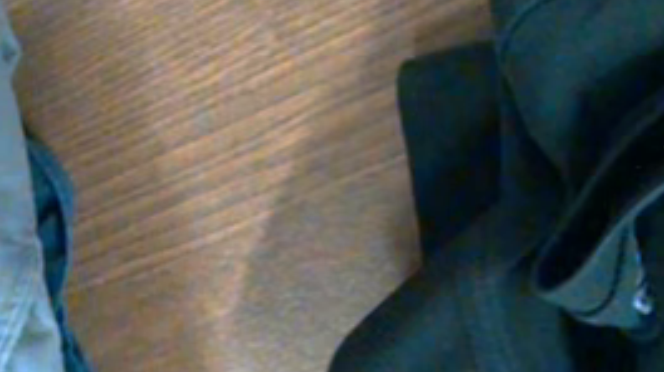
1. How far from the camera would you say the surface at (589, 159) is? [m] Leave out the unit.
0.199
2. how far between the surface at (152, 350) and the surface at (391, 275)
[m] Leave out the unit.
0.093
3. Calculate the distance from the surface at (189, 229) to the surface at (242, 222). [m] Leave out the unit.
0.020
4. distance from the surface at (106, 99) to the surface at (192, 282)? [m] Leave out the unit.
0.071
